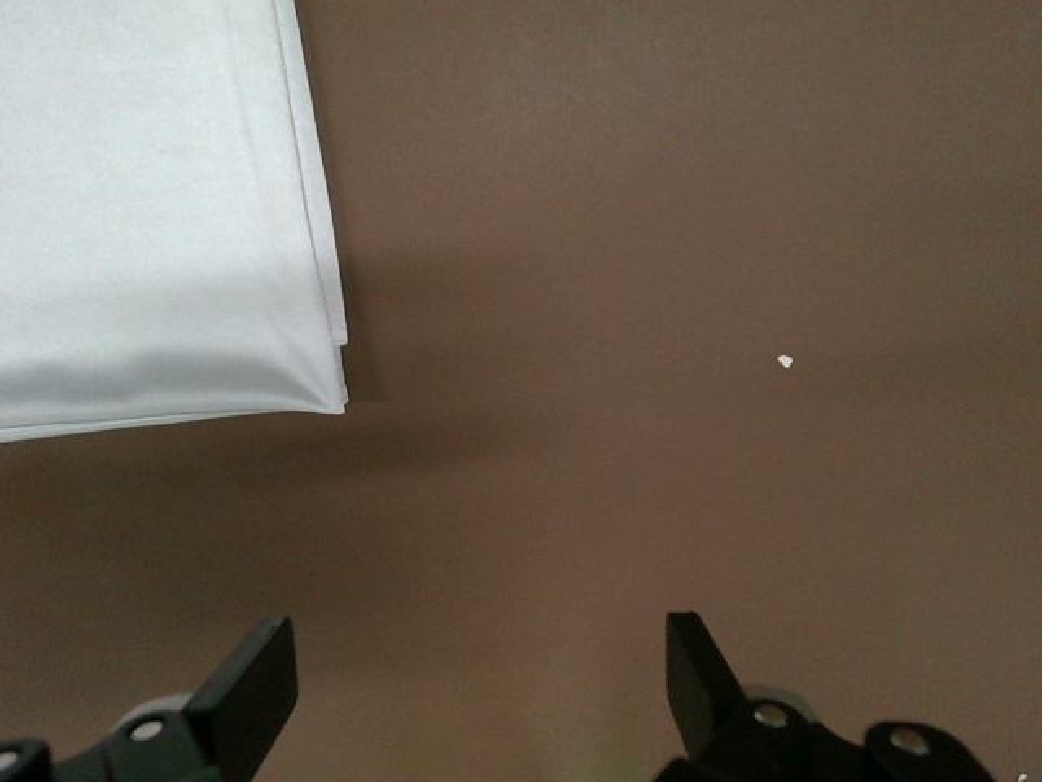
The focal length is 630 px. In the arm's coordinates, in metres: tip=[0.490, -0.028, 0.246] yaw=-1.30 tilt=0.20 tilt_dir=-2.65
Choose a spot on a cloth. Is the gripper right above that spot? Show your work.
Cloth: at (171, 276)
Spot straight below the gripper: (485, 368)
Offset right in the image ≈ -0.180 m
Offset up in the image ≈ 0.062 m
Image right, in the arm's axes = (cos(yaw), sin(yaw)) = (cos(-1.30), sin(-1.30)) = (0.267, -0.964)
Image up, in the arm's axes = (-sin(yaw), cos(yaw)) = (0.964, 0.267)
Move = offset right * image right + offset up * image up = -0.180 * (0.267, -0.964) + 0.062 * (0.964, 0.267) = (0.012, 0.190) m
New position = tip + move = (0.490, -0.028) + (0.012, 0.190) = (0.502, 0.162) m
Length of the move = sqrt(0.012^2 + 0.190^2) = 0.190 m
Lined up (within 0.02 m)? 0.190 >= 0.02, so no
